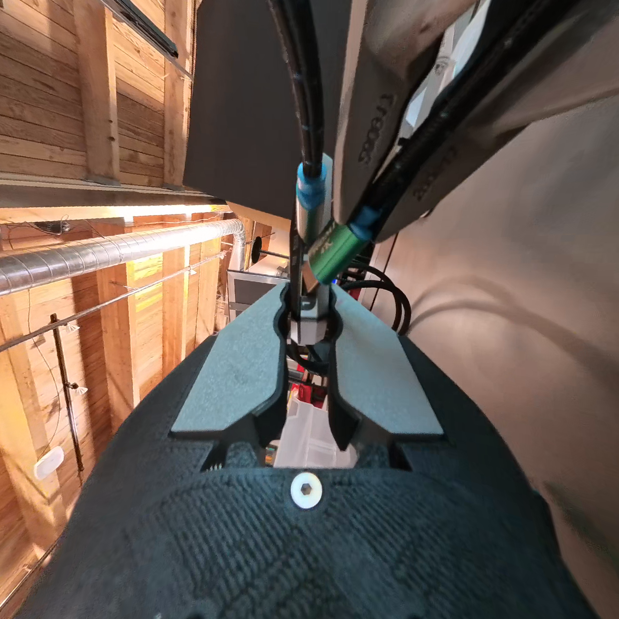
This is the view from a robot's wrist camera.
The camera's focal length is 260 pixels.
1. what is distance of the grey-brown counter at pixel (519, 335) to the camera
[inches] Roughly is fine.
5
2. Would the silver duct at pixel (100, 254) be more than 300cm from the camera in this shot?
Nope
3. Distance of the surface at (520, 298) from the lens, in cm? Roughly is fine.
14
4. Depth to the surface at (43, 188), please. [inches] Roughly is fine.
72
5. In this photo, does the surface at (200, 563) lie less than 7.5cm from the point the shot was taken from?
Yep
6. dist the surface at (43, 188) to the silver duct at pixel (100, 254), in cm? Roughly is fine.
53
